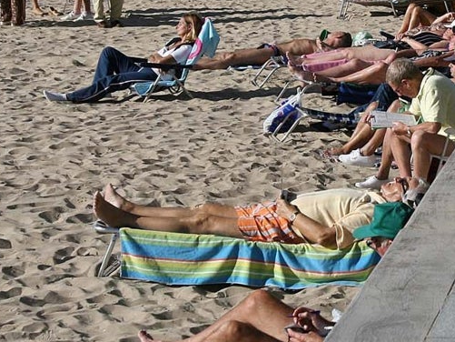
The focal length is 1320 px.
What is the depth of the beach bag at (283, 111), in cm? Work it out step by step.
Edges: (263, 133), (302, 94)
True size ≈ 38.5 cm
Size in pixels = sqrt((302 - 263)^2 + (133 - 94)^2) = 55 px
Distance = focal length * true size / size in pixels = 1320 * 38.5 / 55 = 924.0 cm
